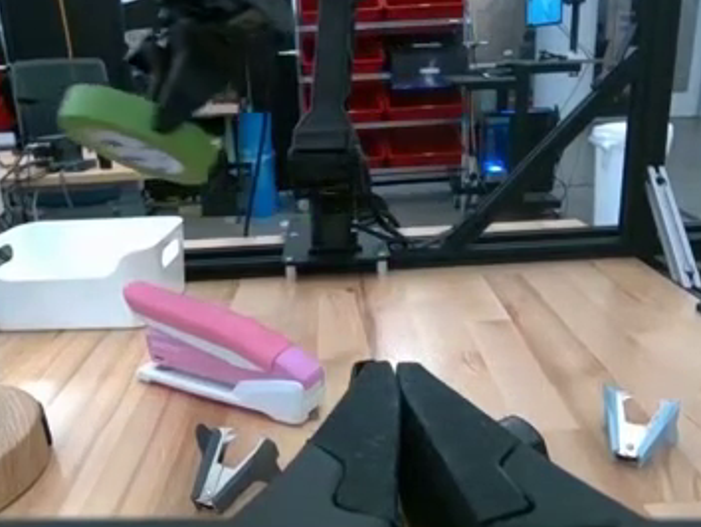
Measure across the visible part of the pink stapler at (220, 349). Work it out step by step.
True size ≈ 6.8 cm
Opposite edges: (205, 398), (233, 313)
Size in the image = √((233 − 205)² + (398 − 313)²) = 89 px
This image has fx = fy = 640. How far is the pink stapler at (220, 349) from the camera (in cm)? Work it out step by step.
Distance = focal length × true size / size in the image = 640 × 6.8 / 89 = 48.9 cm
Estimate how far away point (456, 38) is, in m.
4.80
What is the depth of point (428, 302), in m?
0.67
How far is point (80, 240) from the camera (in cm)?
73.5
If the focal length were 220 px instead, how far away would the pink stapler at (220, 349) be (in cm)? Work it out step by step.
Distance = focal length × true size / size in the image = 220 × 6.8 / 89 = 16.8 cm
